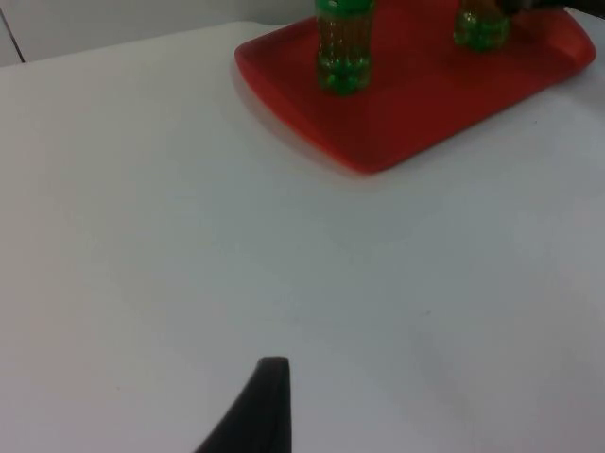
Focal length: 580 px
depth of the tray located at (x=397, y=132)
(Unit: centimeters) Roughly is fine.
60
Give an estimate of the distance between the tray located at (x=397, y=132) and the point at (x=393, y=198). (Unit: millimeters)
89
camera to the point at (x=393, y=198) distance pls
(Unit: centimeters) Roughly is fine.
54
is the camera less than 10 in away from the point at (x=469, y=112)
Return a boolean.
False
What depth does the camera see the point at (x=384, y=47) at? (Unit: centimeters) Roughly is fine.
70
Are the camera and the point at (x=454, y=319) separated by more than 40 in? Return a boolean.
False
